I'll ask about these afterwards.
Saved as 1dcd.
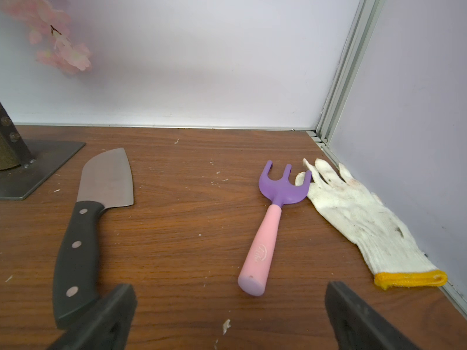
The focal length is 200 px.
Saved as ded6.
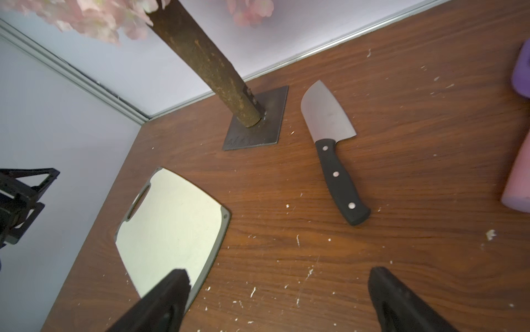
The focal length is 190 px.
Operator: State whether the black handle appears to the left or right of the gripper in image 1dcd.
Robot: left
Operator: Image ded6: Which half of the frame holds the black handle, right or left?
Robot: right
